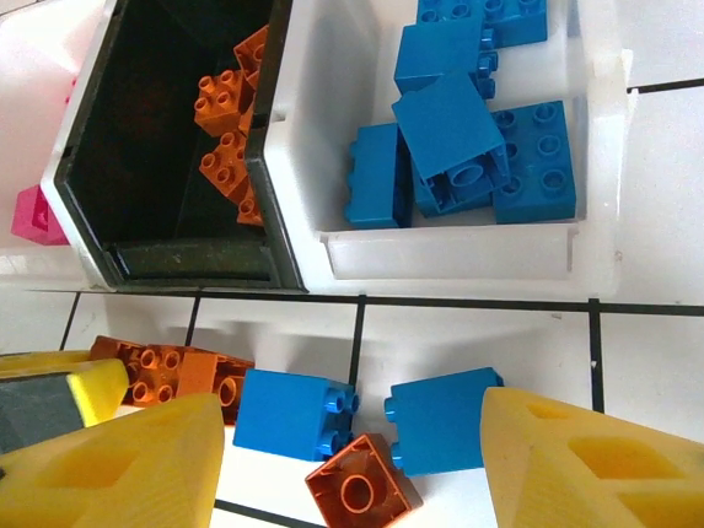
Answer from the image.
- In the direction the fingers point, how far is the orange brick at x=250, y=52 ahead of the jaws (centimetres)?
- The orange brick at x=250, y=52 lies ahead of the gripper tips, along the gripper axis, by 24.9 centimeters.
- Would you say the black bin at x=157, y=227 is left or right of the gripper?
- In this image, the black bin sits on the gripper's left.
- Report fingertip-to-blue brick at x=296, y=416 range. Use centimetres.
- Right now, the blue brick at x=296, y=416 is 10.8 centimeters from the gripper tips.
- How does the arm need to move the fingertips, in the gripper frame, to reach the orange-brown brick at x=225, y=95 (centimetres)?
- Reaching the orange-brown brick at x=225, y=95 means the fingers travel 7.0 centimeters to the left, 2.0 centimeters up and 22.6 centimeters forward.
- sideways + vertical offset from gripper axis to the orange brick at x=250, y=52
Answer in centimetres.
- To center the orange brick at x=250, y=52 on the tool axis, the gripper moves 5.8 centimeters to the left and 4.2 centimeters up.
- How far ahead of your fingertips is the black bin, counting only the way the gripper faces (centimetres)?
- The axial distance from the jaws to the black bin is 18.7 centimeters.
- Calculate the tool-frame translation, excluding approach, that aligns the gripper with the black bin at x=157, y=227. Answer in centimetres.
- To line the gripper up with the black bin at x=157, y=227 in its own frame, it should move 10.8 centimeters to the left and 4.8 centimeters down.
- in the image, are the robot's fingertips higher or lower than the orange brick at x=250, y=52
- The robot's fingertips are lower in the image.
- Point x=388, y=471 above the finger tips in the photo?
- No.
